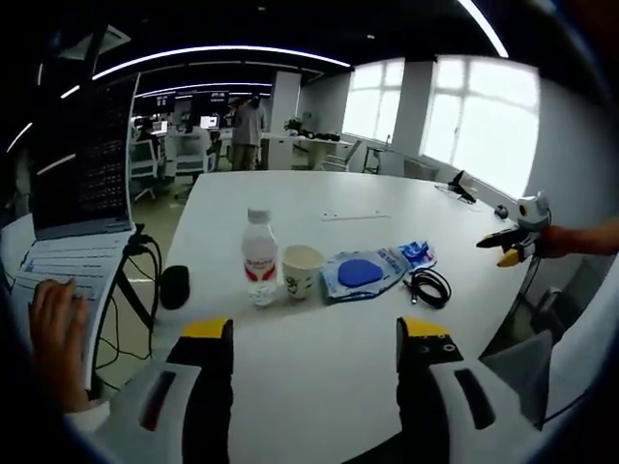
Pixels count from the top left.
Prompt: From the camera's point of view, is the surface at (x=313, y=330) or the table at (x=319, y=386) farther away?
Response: The surface at (x=313, y=330).

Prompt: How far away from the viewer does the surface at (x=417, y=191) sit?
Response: 1.195 m.

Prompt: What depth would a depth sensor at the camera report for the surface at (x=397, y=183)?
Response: 1.307 m.

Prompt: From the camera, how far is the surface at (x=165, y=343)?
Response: 0.221 m.

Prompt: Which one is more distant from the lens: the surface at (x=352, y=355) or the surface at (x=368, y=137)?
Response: The surface at (x=368, y=137).

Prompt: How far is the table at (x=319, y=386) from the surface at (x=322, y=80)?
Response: 6.796 m.

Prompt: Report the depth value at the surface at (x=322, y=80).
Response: 5.007 m.

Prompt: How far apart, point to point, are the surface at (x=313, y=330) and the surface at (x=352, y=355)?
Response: 0.076 m.

